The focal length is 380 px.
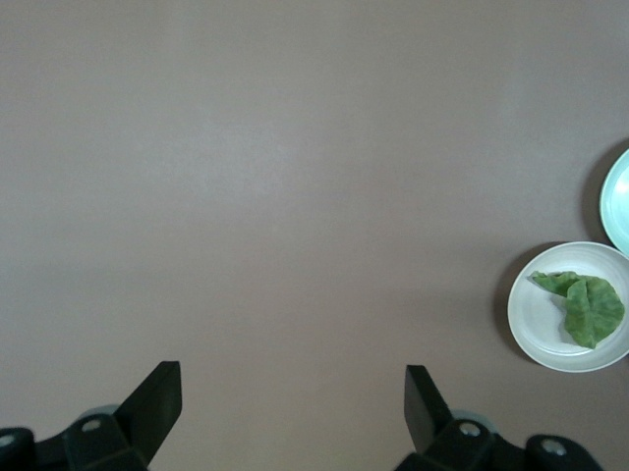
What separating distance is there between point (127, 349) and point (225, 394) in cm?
19.1

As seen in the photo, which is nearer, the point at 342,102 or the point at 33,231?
the point at 342,102

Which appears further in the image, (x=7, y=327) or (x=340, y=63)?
(x=7, y=327)

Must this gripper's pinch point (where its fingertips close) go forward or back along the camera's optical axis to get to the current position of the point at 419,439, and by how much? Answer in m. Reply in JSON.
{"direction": "back", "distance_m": 0.036}

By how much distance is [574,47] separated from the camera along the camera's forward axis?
0.541m

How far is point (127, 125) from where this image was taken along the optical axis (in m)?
0.620

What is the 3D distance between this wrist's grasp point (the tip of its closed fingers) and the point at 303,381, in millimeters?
506

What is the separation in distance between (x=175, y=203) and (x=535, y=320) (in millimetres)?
599

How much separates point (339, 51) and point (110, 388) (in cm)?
69.2

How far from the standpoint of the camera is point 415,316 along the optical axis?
60.7 centimetres

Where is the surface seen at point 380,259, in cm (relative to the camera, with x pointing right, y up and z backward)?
(10.0, -3.1, -60.3)

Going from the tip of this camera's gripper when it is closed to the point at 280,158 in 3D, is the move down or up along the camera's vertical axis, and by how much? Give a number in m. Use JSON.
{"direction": "up", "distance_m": 0.191}

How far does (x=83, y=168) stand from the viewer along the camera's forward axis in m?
0.636

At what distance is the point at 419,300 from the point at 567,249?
22.8cm

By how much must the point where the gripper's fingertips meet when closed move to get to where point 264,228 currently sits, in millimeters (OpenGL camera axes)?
(-75, 81, -452)

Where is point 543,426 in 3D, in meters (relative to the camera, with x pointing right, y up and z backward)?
(0.363, -0.300, -0.605)

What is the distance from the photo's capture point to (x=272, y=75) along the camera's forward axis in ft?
1.930

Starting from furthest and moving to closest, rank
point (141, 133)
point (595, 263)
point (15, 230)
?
point (15, 230)
point (141, 133)
point (595, 263)

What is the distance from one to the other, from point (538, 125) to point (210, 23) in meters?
0.521

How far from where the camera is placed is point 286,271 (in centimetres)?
62.1

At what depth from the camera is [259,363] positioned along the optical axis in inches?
25.32

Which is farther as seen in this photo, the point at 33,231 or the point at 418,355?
the point at 33,231

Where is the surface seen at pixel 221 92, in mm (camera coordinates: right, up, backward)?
(-152, 232, -599)

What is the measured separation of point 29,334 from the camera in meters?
0.682

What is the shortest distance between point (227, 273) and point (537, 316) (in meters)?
0.492

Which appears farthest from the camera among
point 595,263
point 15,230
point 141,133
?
point 15,230

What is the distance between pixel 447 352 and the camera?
60.8 centimetres
